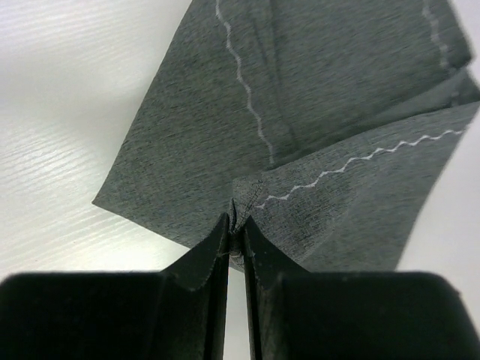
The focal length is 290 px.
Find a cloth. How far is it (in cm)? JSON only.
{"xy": [271, 93], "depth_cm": 22.9}
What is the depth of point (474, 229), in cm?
26.1
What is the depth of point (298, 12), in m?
0.236
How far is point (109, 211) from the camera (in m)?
0.222
